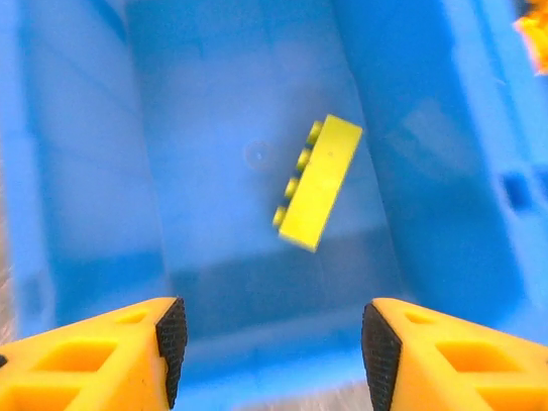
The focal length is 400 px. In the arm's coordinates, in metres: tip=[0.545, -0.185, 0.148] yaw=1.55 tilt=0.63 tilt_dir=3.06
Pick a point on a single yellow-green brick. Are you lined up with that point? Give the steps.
Single yellow-green brick: at (316, 182)
Going straight down, the gripper lands at: (268, 274)
Error right in the image ≈ 0.024 m
Error up in the image ≈ 0.046 m
Image right, in the arm's axes = (cos(yaw), sin(yaw)) = (cos(1.55), sin(1.55)) = (0.021, 1.000)
Image up, in the arm's axes = (-sin(yaw), cos(yaw)) = (-1.000, 0.021)
Move = error right × image right + error up × image up = 0.024 × (0.021, 1.000) + 0.046 × (-1.000, 0.021) = (-0.045, 0.025) m
Target = tip + move = (0.545, -0.185) + (-0.045, 0.025) = (0.500, -0.160) m
Distance to move = √((-0.045)² + 0.025²) = 0.051 m
Lined up (within 0.02 m)? 0.051 ≥ 0.02, so no
